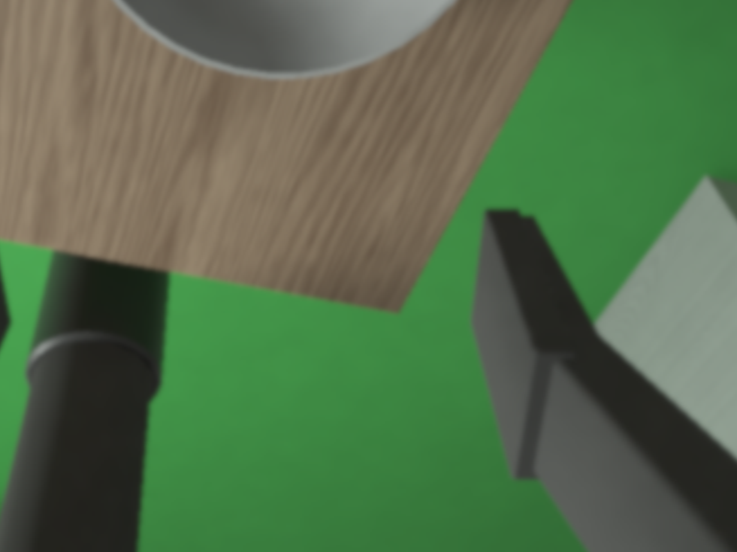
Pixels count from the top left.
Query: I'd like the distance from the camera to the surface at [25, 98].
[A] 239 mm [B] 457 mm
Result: [B] 457 mm
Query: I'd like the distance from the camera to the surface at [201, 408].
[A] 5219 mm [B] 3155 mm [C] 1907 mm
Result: [C] 1907 mm
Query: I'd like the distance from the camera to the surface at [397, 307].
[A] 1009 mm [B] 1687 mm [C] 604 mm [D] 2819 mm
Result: [C] 604 mm
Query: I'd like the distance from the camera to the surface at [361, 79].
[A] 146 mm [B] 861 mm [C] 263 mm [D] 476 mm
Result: [D] 476 mm
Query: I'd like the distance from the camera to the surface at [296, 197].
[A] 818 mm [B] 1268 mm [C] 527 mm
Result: [C] 527 mm
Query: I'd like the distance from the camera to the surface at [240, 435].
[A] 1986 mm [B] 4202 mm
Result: [A] 1986 mm
